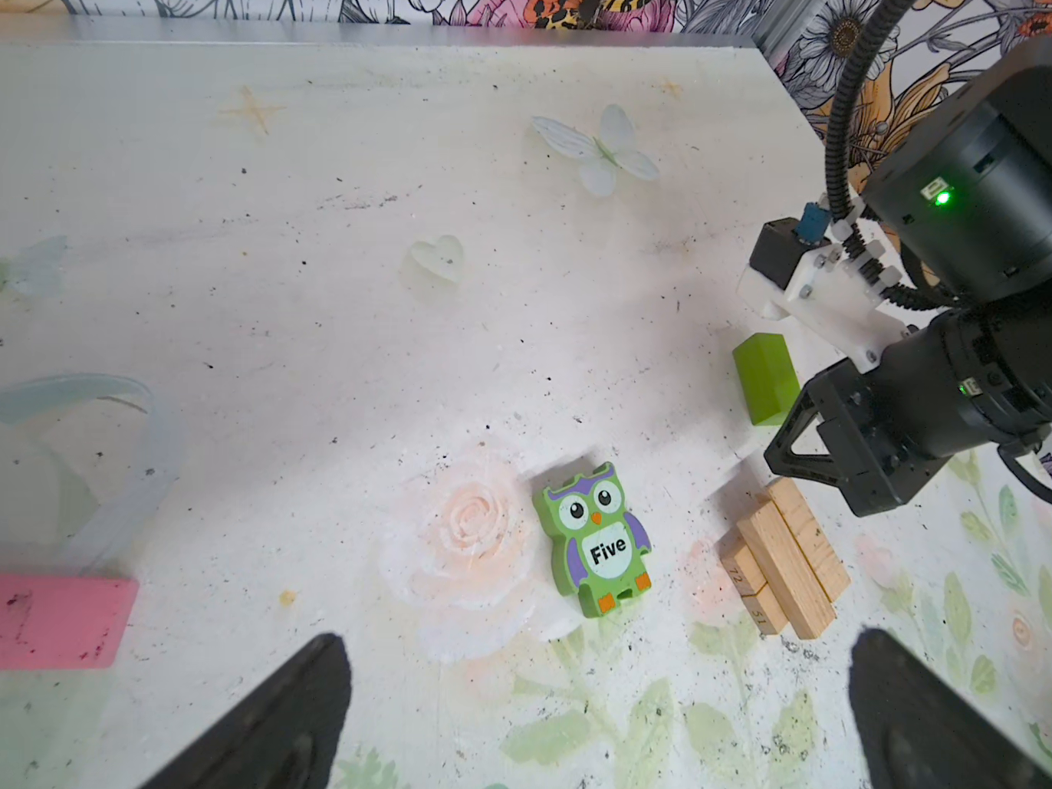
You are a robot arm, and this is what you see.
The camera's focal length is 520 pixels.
The owl block at x=599, y=535 measures 54 mm across.
Relative to the camera, the lime-green block at x=762, y=356 sits at a depth of 389 mm.
